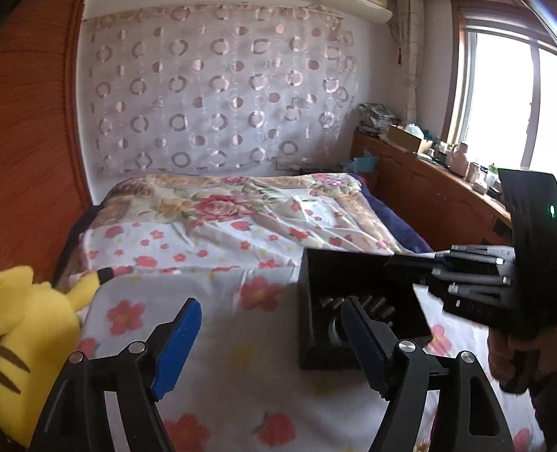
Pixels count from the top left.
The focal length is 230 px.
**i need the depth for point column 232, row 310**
Roughly 25.0 cm from the viewpoint.

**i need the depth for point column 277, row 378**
Roughly 18.5 cm from the viewpoint.

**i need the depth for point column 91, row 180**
Roughly 153.1 cm from the viewpoint.

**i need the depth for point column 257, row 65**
Roughly 150.8 cm from the viewpoint.

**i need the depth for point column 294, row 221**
Roughly 91.8 cm from the viewpoint.

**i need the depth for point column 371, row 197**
Roughly 121.2 cm from the viewpoint.

